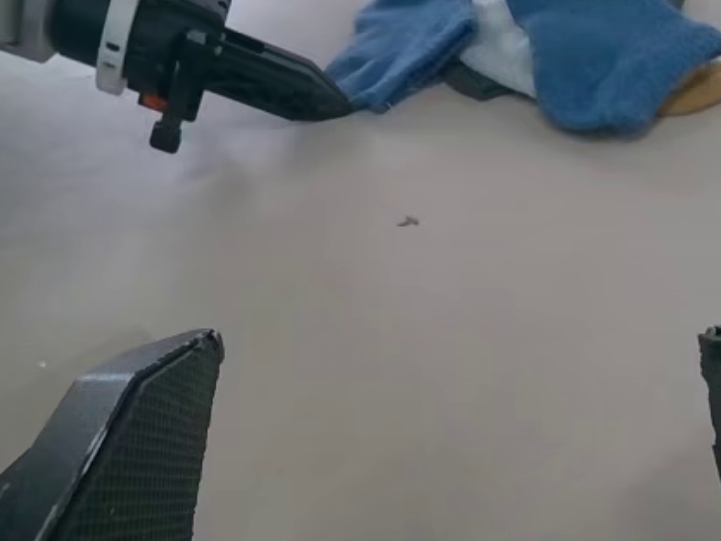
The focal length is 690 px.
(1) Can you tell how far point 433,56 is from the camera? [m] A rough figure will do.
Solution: I'd estimate 0.37 m.
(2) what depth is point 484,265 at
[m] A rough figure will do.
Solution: I'd say 0.24 m.
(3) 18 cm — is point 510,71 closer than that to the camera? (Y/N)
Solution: N
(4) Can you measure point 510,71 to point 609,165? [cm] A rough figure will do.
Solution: Close to 8 cm.
